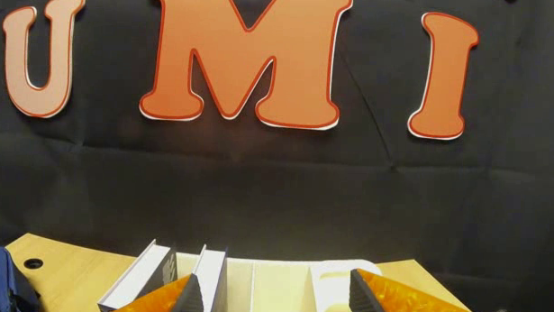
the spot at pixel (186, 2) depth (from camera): 430 millimetres
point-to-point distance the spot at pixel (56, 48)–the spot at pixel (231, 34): 375 millimetres
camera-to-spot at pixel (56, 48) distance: 426 millimetres
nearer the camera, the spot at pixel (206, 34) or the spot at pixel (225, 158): the spot at pixel (206, 34)
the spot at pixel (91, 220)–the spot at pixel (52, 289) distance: 217 millimetres
